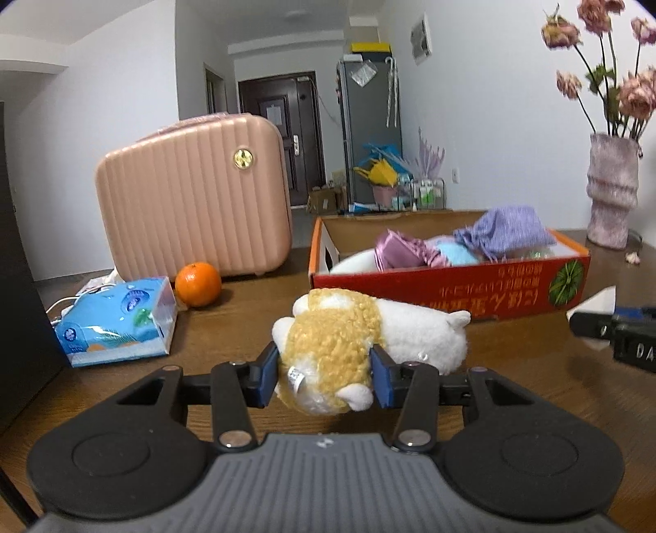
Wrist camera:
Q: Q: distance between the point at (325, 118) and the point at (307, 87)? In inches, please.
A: 22.8
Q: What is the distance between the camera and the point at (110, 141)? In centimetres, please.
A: 214.0
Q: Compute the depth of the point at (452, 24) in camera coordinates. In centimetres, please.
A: 122.3
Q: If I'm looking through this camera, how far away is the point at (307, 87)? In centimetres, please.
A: 399.9
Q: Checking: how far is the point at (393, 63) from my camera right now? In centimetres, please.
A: 242.3
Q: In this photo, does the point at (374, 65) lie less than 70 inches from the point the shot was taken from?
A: No
